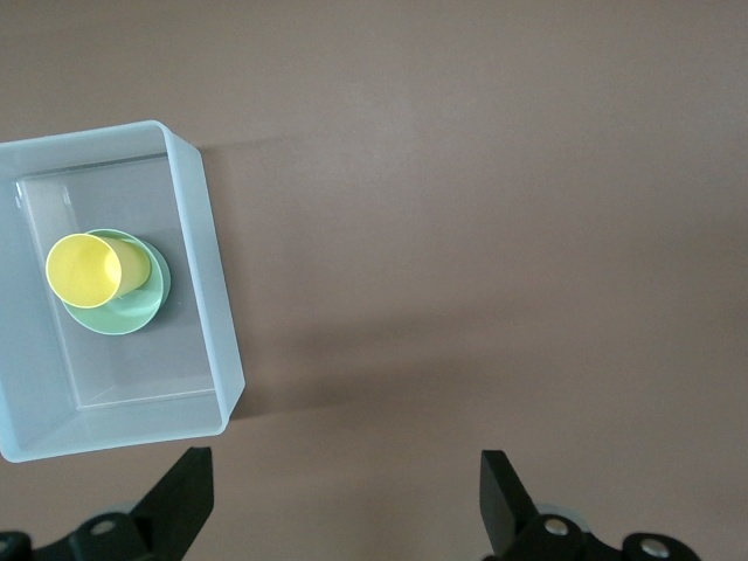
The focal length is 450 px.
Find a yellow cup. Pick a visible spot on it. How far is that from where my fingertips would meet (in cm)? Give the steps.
Where the fingertips would meet: pixel (349, 456), depth ≈ 16.4 cm
Yellow cup: pixel (91, 269), depth ≈ 48.1 cm
Forward = object depth − fingertip depth = 48.1 − 16.4 = 31.7 cm
Right of the fingertips ≈ -29.6 cm
Down from the fingertips ≈ -8.0 cm
Straight-line distance = √(forward² + right² + down²) = √(31.7² + (-29.6)² + (-8.0)²) = 44.1 cm
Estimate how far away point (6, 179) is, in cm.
51.9
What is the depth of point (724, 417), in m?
0.574
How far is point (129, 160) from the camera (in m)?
0.529
